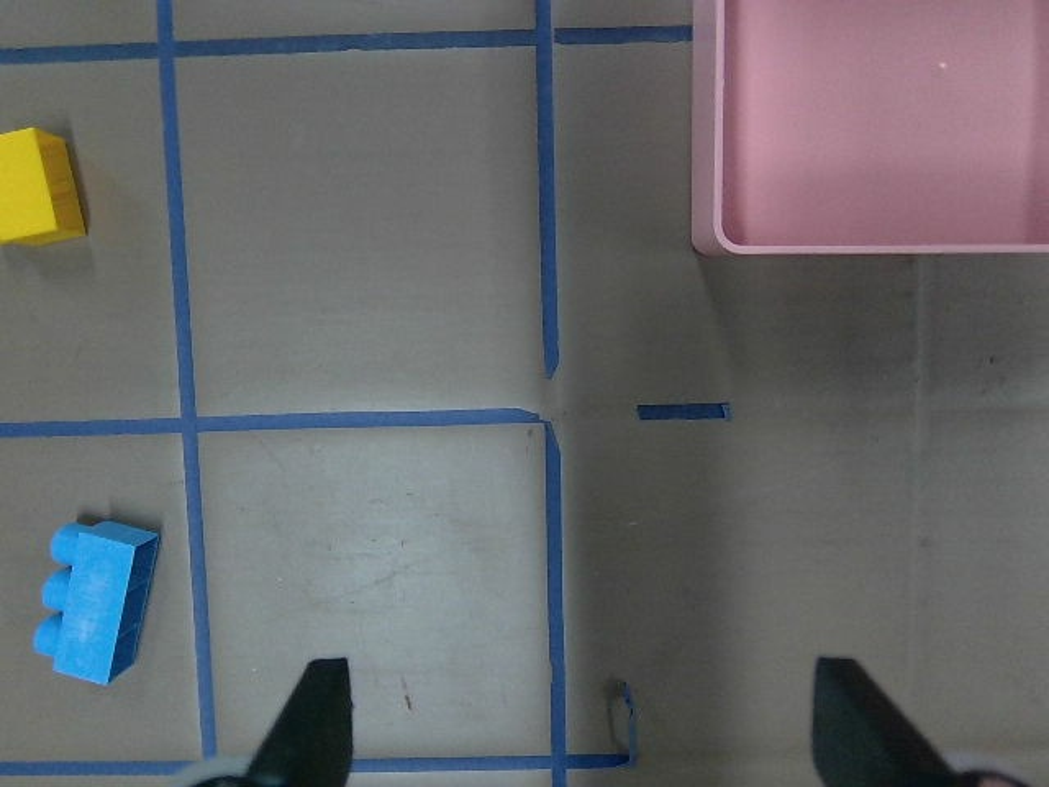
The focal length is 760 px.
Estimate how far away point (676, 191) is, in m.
0.486
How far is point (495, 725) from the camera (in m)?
0.519
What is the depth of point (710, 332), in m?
0.494
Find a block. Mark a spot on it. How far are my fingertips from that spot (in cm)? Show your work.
Where the fingertips would meet: at (587, 669), depth ≈ 16.0 cm
Block: at (100, 594), depth ≈ 48.2 cm
Ahead = object depth − fingertip depth = 48.2 − 16.0 = 32.2 cm
Right of the fingertips ≈ -28.4 cm
Down from the fingertips ≈ 6.8 cm
Distance = √(ahead² + right² + down²) = √(32.2² + (-28.4)² + 6.8²) = 43.5 cm
